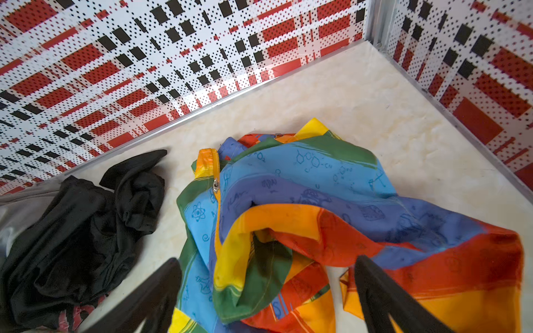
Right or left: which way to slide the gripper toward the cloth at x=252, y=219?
left

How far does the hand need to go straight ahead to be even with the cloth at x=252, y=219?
about 0.038 metres

